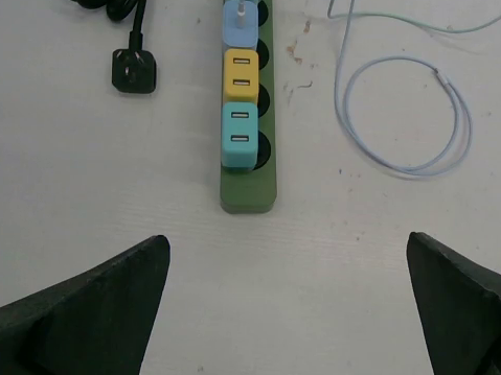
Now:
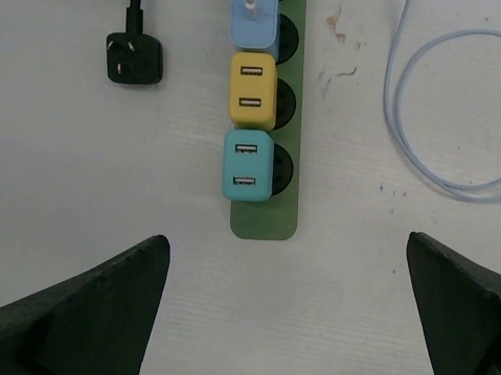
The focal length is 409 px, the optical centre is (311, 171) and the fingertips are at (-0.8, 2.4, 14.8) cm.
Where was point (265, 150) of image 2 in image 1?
[255, 117]
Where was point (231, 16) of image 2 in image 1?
[223, 26]
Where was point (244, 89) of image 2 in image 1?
[236, 73]
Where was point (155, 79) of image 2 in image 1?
[150, 88]
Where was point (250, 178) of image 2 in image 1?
[244, 136]
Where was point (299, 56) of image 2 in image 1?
[270, 68]
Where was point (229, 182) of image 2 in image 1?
[227, 139]
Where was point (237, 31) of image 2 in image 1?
[229, 35]
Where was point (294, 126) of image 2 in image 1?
[269, 118]
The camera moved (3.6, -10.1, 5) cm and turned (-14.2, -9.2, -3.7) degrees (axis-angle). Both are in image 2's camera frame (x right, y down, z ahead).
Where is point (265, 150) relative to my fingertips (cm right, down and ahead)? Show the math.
Match in image 1: (255, 117)
Lens distortion: small
Without the rotation = (255, 117) rotated by (14.2, 9.2, 3.7) degrees = (327, 7)
Disparity in y = 7 − 150 = -143 px
Pixels from centre = 7 − 171 = -164 px
Depth = (focal length × move down − pixels from centre × move ahead) ÷ disparity = (409 × (-10.1) − (-164) × 5) ÷ (-143) = (-4130.9 − (-820)) ÷ (-143) = -3310.9 ÷ (-143) = 23.2 cm
Right of the camera = (x − centre x) × depth ÷ focal length = (265 − 311) × 23.2 ÷ 409 = -2.6 cm
Down from the camera = (y − centre y) × depth ÷ focal length = (150 − 171) × 23.2 ÷ 409 = -1.2 cm
Offset = (right, down, depth) − fingertips = (-2.6, -1.2, 23.2) − (-0.8, 2.4, 14.8) = (-1.8, -3.6, 8.4) cm
Between the fingers? no
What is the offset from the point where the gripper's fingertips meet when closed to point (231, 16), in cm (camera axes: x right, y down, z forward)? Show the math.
Match in image 1: (223, 26)
Lens distortion: small
Without the rotation = (223, 26) rotated by (14.2, 9.2, 3.7) degrees = (297, -101)
Disparity in y = -101 − 16 = -117 px
Pixels from centre = -101 − 171 = -272 px
Depth = (focal length × move down − pixels from centre × move ahead) ÷ disparity = (409 × (-10.1) − (-272) × 5) ÷ (-117) = (-4130.9 − (-1360)) ÷ (-117) = -2770.9 ÷ (-117) = 23.7 cm
Right of the camera = (x − centre x) × depth ÷ focal length = (231 − 311) × 23.7 ÷ 409 = -4.6 cm
Down from the camera = (y − centre y) × depth ÷ focal length = (16 − 171) × 23.7 ÷ 409 = -9.0 cm
Offset = (right, down, depth) − fingertips = (-4.6, -9.0, 23.7) − (-0.8, 2.4, 14.8) = (-3.8, -11.4, 8.9) cm
Between the fingers? no
